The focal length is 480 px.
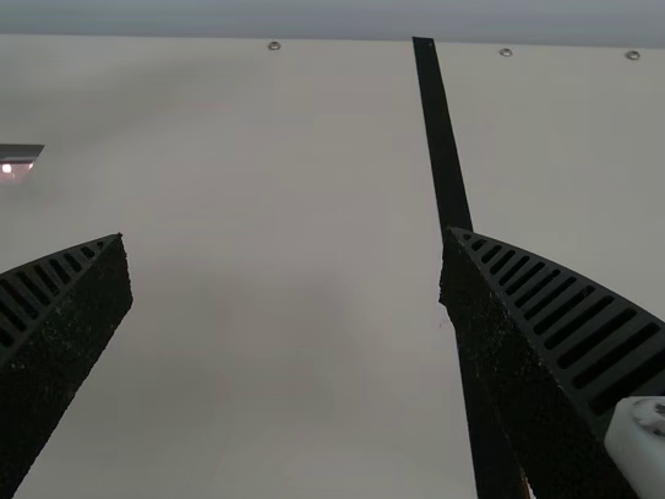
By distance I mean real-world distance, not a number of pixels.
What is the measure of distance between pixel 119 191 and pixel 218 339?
0.166 meters

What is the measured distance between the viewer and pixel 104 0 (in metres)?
0.560

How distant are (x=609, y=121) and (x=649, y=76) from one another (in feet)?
0.342

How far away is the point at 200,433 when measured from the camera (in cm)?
26.5

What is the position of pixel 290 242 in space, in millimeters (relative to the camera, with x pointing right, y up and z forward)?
(-31, 5, 354)

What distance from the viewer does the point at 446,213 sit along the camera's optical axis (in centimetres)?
37.4

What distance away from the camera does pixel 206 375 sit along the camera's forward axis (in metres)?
0.287

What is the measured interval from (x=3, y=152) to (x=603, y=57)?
609mm

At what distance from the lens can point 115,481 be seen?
248 millimetres

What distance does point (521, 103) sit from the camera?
46.9 centimetres

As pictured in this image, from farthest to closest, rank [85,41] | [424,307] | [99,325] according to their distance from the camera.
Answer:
[85,41]
[424,307]
[99,325]

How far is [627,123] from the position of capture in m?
0.454

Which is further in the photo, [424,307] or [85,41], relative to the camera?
[85,41]

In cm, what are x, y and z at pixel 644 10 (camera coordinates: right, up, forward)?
(36.1, 27.6, 56.6)

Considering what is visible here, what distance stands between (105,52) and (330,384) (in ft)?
1.497

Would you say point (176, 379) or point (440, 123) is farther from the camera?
point (440, 123)

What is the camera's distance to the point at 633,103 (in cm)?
47.3

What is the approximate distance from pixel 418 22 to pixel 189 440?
0.526 meters

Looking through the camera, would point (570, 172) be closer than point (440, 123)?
Yes

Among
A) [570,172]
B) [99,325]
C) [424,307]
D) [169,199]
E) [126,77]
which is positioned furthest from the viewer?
[126,77]

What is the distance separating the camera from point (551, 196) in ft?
1.281

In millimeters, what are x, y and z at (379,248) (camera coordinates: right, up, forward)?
(33, 1, 352)

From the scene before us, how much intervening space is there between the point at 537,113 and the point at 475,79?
0.240 feet
